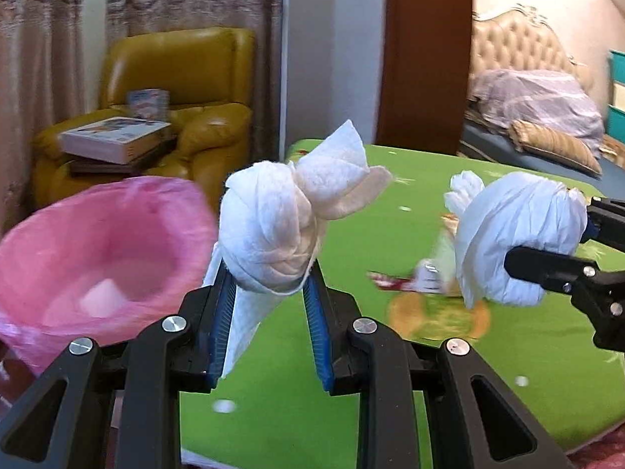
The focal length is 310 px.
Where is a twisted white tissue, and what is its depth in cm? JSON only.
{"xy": [276, 211], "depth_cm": 9.6}
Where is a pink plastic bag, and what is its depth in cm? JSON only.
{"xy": [106, 261], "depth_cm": 36.4}
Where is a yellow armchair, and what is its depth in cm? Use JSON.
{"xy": [204, 69], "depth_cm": 141.7}
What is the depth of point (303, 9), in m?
1.375
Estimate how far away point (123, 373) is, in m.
0.063
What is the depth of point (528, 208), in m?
0.112
